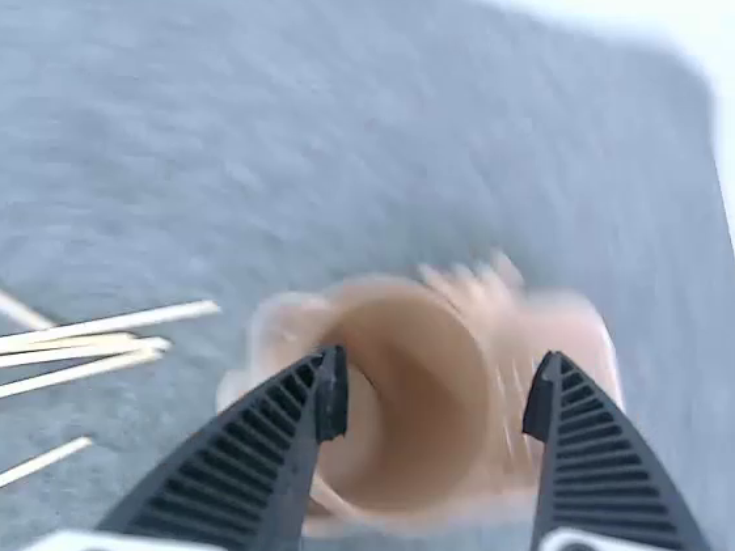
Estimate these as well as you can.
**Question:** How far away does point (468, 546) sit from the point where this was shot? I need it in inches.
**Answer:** 14.3 in

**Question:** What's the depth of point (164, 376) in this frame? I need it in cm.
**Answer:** 33.9 cm

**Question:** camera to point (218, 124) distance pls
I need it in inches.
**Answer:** 15.7 in

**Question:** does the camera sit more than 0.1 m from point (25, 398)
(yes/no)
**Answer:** yes

